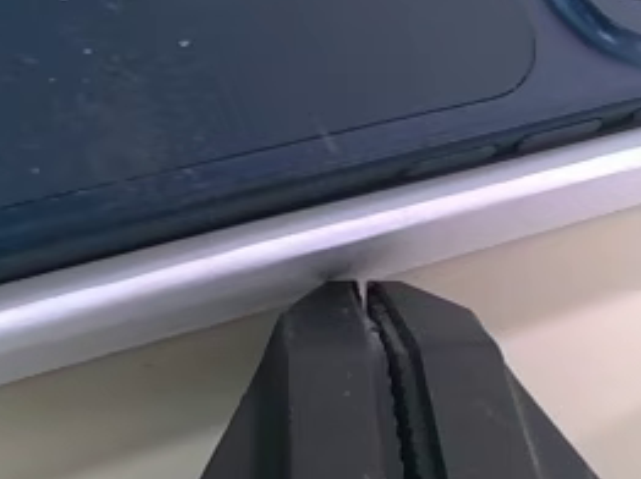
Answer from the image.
Prompt: Which one is more in the foreground, point (196, 111) or point (549, 218)? Answer in JSON.
Response: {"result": "point (196, 111)"}

Prompt: Point (505, 252) is further than point (456, 113) by how much in inches? Answer in JSON.
Response: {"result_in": 0.8}

Prompt: Looking at this photo, is point (466, 226) or point (527, 402) farther from where the picture was taken? Answer in JSON.
Response: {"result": "point (466, 226)"}

Prompt: Based on this photo, what's the distance between point (527, 402) and point (595, 328) in inches? Answer in JSON.
Response: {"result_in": 1.7}

Prompt: What's the z-distance of point (595, 328) from the camera in inches? Answer in JSON.
Response: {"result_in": 4.5}

Prompt: what is distance between point (466, 226) and point (456, 113)
I need it in inches. Answer in JSON.
Response: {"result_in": 0.5}

